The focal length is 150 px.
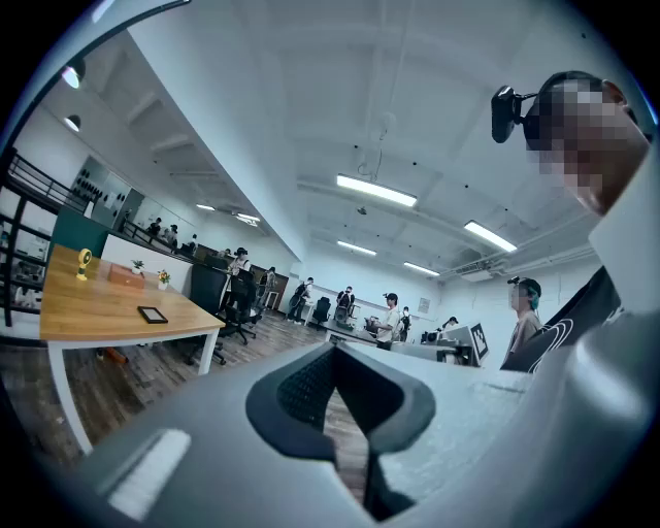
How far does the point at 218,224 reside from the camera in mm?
5093

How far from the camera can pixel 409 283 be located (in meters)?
5.317

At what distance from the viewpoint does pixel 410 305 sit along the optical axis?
5.165 meters

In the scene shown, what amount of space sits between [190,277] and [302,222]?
3.539m

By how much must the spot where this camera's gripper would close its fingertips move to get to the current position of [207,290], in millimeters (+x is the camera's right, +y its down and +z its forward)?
(-1525, 241, 1491)

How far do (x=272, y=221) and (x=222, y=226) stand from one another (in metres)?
3.672

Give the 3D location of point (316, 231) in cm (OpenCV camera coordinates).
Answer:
(-54.1, -119.5, 524.3)

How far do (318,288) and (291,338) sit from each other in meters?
2.339

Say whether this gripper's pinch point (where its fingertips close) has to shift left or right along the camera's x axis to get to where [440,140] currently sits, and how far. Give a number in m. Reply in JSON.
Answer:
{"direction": "right", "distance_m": 1.582}

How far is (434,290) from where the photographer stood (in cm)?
524.4

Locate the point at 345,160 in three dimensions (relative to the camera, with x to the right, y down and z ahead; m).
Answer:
(0.265, -1.991, 2.584)

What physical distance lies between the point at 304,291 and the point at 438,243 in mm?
4207

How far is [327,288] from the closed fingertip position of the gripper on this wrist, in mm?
5308

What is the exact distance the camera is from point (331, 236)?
525.3 cm

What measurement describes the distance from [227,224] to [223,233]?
394 mm

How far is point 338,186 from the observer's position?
321.0 centimetres

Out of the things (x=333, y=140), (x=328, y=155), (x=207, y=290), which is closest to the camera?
(x=207, y=290)

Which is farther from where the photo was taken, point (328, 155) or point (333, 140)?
point (328, 155)

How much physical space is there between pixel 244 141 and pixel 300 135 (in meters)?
1.115

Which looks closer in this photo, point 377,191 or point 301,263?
point 377,191

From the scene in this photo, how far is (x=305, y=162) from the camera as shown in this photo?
2.862 meters

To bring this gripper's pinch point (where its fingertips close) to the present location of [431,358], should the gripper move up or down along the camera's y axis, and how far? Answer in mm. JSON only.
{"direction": "down", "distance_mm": 54}

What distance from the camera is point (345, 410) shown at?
52.97 inches

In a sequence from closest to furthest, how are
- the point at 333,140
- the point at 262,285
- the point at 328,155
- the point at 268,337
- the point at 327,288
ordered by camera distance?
the point at 333,140, the point at 328,155, the point at 268,337, the point at 262,285, the point at 327,288

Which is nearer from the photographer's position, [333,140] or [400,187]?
[333,140]

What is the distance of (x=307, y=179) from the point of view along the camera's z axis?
332.1 cm

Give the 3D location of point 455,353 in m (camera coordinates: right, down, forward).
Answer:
(0.171, 0.121, 0.165)
